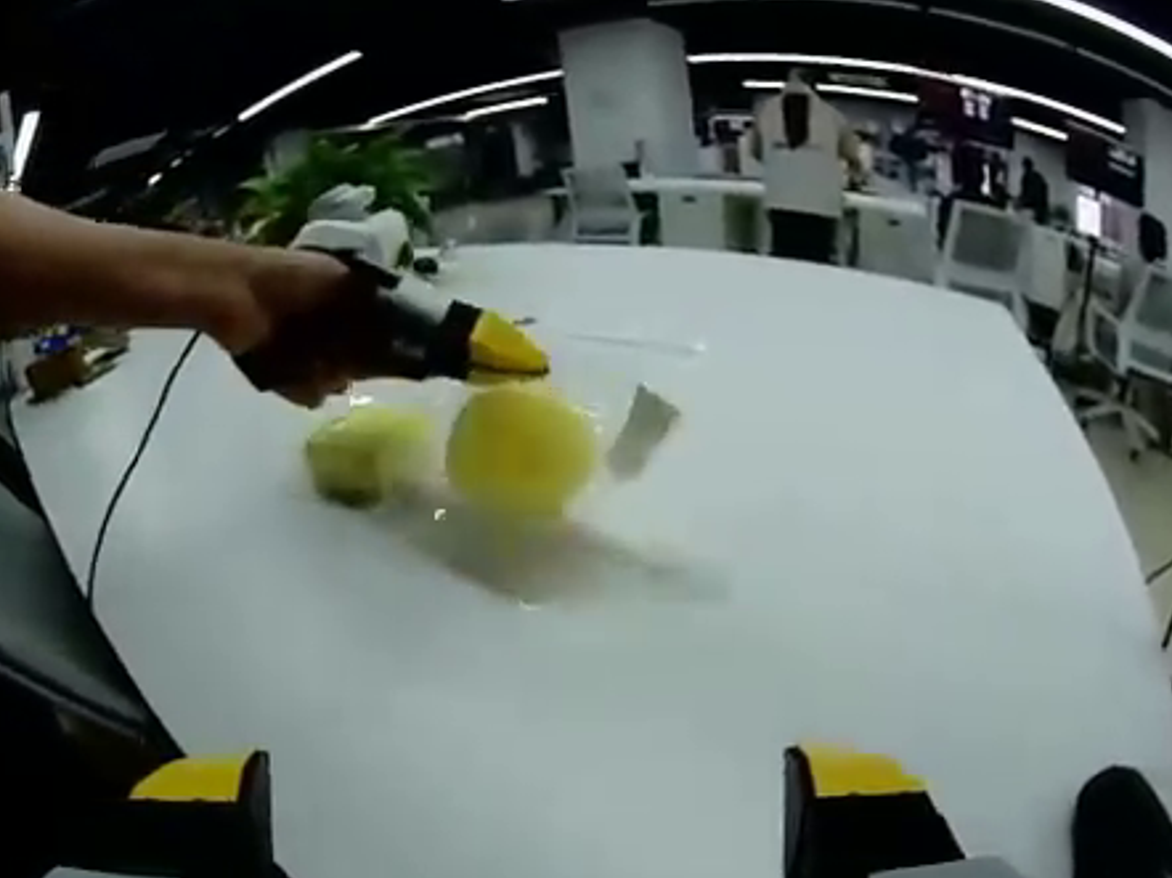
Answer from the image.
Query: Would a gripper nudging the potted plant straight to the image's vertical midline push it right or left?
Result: right
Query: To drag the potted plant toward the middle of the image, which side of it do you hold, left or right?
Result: right
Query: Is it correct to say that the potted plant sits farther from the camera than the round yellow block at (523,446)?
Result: yes
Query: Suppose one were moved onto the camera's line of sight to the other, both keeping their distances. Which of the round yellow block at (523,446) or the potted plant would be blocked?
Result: the potted plant
